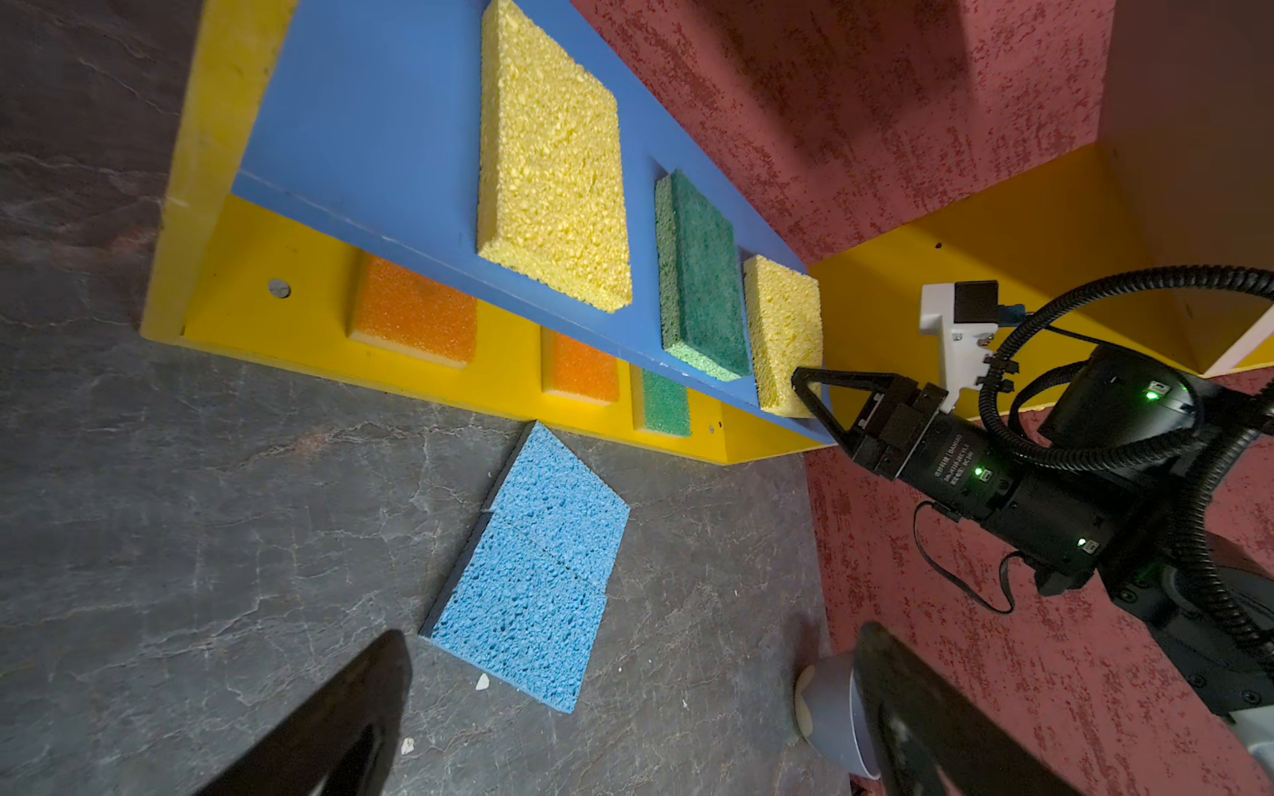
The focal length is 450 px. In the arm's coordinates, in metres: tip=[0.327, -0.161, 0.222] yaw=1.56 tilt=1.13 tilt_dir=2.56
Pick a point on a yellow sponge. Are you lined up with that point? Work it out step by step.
Yellow sponge: pixel (551, 186)
Spot straight below the gripper: (305, 625)
Error right in the image ≈ 0.008 m
Error up in the image ≈ 0.165 m
Image right, in the arm's axes = (cos(yaw), sin(yaw)) = (cos(1.56), sin(1.56)) = (0.011, 1.000)
Image up, in the arm's axes = (-sin(yaw), cos(yaw)) = (-1.000, 0.011)
Move = error right · image right + error up · image up = 0.008 · (0.011, 1.000) + 0.165 · (-1.000, 0.011) = (-0.165, 0.010) m
New position = tip + move = (0.327, -0.161) + (-0.165, 0.010) = (0.162, -0.151) m
Distance to move = √((-0.165)² + 0.010²) = 0.165 m
Lined up (within 0.02 m)? 0.165 ≥ 0.02, so no
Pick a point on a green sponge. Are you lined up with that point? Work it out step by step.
Green sponge: pixel (701, 277)
Spot straight below the gripper: (305, 625)
Error right in the image ≈ 0.121 m
Error up in the image ≈ 0.181 m
Image right, in the arm's axes = (cos(yaw), sin(yaw)) = (cos(1.56), sin(1.56)) = (0.011, 1.000)
Image up, in the arm's axes = (-sin(yaw), cos(yaw)) = (-1.000, 0.011)
Move = error right · image right + error up · image up = 0.121 · (0.011, 1.000) + 0.181 · (-1.000, 0.011) = (-0.180, 0.123) m
New position = tip + move = (0.327, -0.161) + (-0.180, 0.123) = (0.147, -0.038) m
Distance to move = √((-0.180)² + 0.123²) = 0.218 m
Lined up (within 0.02 m)? 0.218 ≥ 0.02, so no
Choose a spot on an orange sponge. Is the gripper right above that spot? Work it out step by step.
Orange sponge: pixel (413, 316)
Spot straight below the gripper: (305, 625)
Error right in the image ≈ 0.009 m
Error up in the image ≈ 0.157 m
Image right, in the arm's axes = (cos(yaw), sin(yaw)) = (cos(1.56), sin(1.56)) = (0.011, 1.000)
Image up, in the arm's axes = (-sin(yaw), cos(yaw)) = (-1.000, 0.011)
Move = error right · image right + error up · image up = 0.009 · (0.011, 1.000) + 0.157 · (-1.000, 0.011) = (-0.157, 0.011) m
New position = tip + move = (0.327, -0.161) + (-0.157, 0.011) = (0.170, -0.150) m
Distance to move = √((-0.157)² + 0.011²) = 0.157 m
Lined up (within 0.02 m)? 0.157 ≥ 0.02, so no
